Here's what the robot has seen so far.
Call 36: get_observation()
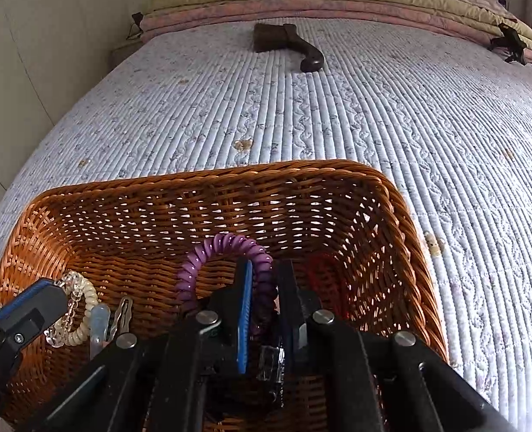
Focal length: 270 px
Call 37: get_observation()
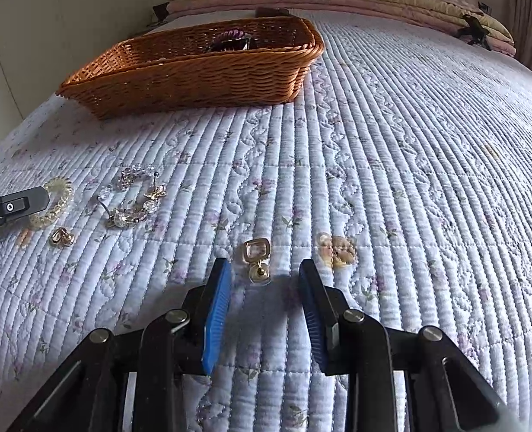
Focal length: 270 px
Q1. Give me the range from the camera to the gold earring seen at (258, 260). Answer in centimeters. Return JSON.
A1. {"value_cm": 13.5}

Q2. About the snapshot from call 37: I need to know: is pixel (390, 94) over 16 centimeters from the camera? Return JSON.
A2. {"value": true}

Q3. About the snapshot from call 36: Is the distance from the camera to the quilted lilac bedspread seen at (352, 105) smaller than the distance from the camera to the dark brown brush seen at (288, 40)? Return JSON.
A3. {"value": true}

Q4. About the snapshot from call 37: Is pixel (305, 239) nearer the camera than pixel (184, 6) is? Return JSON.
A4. {"value": true}

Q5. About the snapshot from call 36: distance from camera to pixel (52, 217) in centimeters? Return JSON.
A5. {"value_cm": 17.6}

